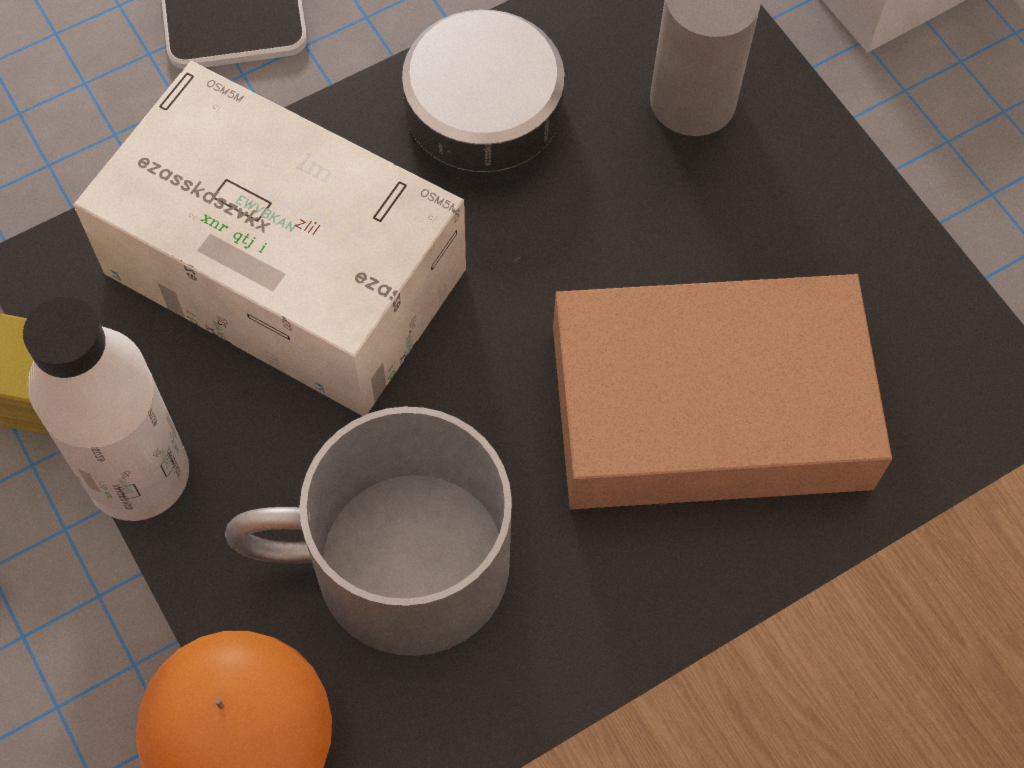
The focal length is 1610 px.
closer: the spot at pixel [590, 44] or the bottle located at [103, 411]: bottle located at [103, 411]
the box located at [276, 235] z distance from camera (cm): 75.5
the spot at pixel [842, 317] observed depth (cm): 77.3
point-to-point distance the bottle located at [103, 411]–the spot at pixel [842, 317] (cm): 34.8
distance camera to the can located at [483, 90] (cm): 83.3
